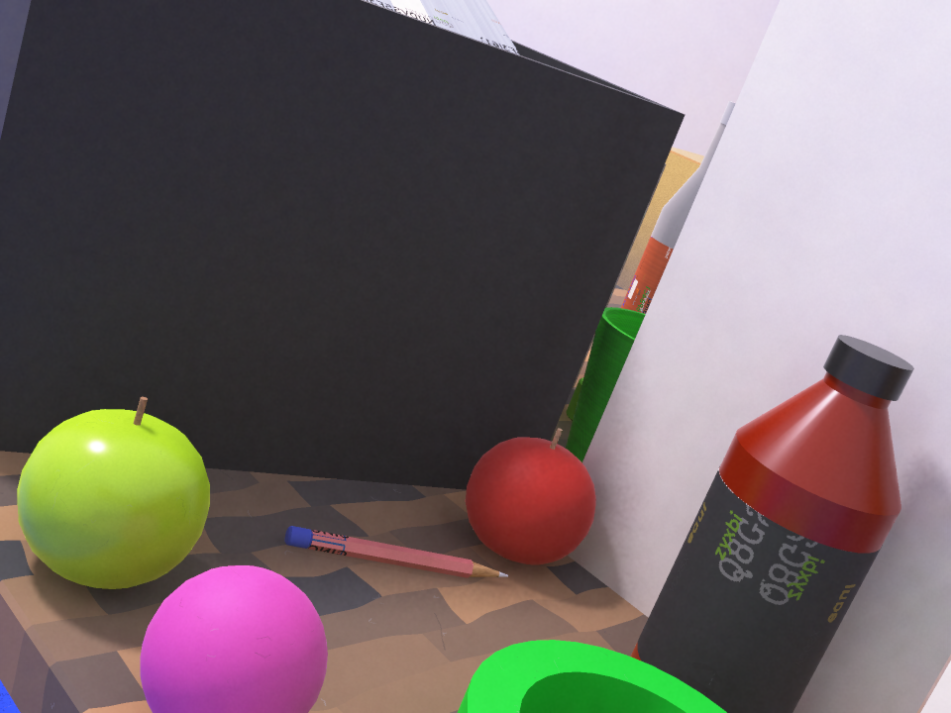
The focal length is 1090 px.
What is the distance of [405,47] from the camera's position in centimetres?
45.8

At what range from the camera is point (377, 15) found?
44.7 centimetres

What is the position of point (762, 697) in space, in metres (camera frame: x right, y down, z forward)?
(0.111, 0.133, 0.424)

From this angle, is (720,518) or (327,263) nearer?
(720,518)

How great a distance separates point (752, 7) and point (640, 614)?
2505 mm

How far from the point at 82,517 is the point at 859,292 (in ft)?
1.03

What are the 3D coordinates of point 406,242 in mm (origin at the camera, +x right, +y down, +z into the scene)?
(-32, -52, 500)

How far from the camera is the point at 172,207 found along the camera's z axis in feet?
1.46

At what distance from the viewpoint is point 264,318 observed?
1.588 feet

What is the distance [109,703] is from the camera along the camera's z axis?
1.124ft

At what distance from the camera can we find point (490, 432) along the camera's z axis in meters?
0.57

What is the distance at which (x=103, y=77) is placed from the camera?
1.346 feet

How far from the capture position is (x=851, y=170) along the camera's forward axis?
1.496 ft

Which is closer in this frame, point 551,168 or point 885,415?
point 885,415

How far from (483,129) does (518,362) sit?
127 mm

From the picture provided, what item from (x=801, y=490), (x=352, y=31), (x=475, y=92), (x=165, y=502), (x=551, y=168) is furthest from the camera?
(x=551, y=168)

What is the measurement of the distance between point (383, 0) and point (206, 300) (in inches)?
7.67
